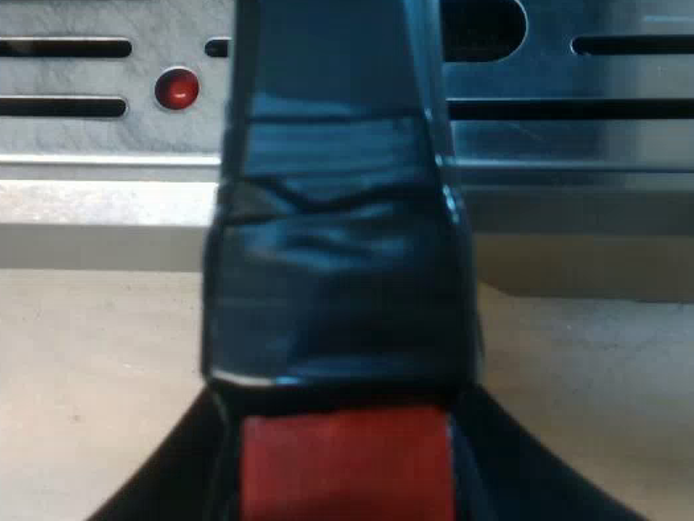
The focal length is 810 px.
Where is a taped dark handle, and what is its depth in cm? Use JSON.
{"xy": [335, 151], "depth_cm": 9.2}
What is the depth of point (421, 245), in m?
0.087
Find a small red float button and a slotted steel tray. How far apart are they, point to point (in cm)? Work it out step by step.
Small red float button: pixel (177, 89), depth ≈ 19.7 cm
Slotted steel tray: pixel (57, 19), depth ≈ 20.4 cm
Gap across the image ≈ 3.6 cm
Depth gap = 20.4 − 19.7 = 0.7 cm
Total distance = √(gap across the image² + depth gap²) = √(3.6² + 0.7²) = 3.7 cm
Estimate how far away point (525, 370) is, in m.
0.228
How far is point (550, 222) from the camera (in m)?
0.185
